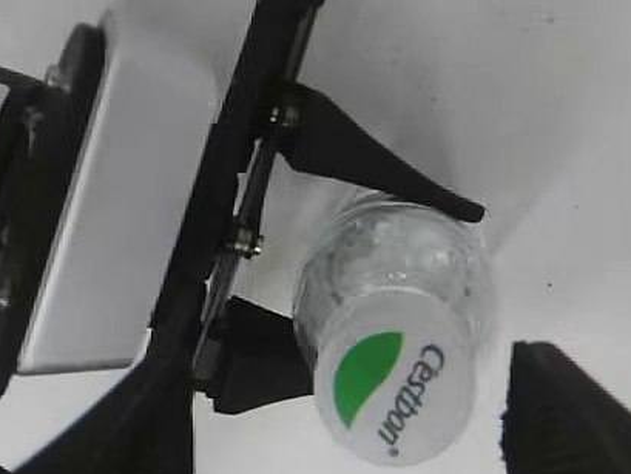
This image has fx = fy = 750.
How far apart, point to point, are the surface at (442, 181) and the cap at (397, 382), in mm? 181 millimetres.
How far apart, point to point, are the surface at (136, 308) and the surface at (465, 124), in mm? 189 millimetres.
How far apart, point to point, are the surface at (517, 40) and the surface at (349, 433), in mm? 208 millimetres.
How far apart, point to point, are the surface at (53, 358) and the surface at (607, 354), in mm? 235 millimetres.
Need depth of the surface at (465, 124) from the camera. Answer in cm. 30.4 centimetres.
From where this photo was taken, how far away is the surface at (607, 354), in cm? 30.8 centimetres.
